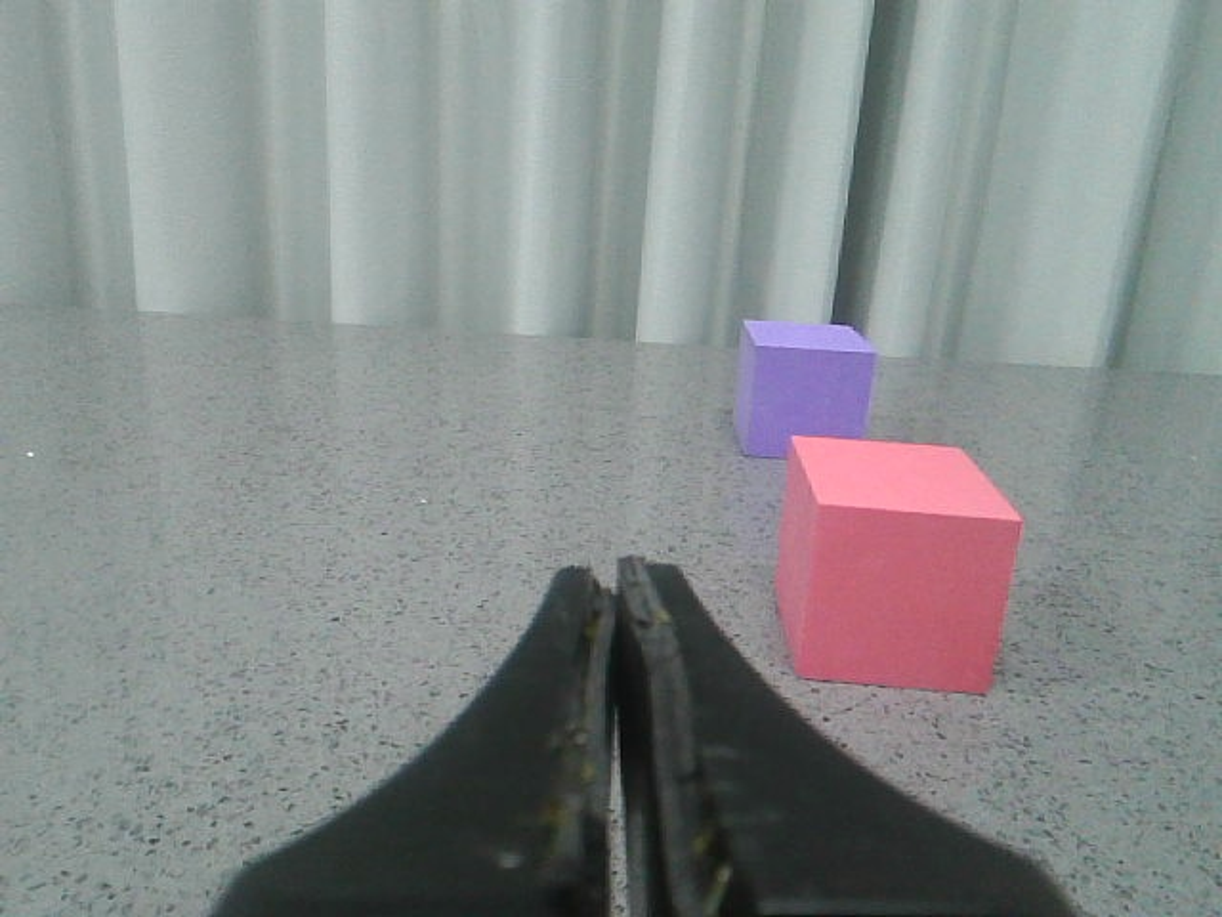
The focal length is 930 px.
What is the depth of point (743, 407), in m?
0.50
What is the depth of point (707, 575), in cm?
36.1
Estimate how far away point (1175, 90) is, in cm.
67.7
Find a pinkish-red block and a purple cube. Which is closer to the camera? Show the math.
Pinkish-red block: pixel (898, 530), depth ~ 28.1 cm
Purple cube: pixel (804, 373), depth ~ 47.3 cm
Comparison: 28.1 < 47.3
Answer: pinkish-red block
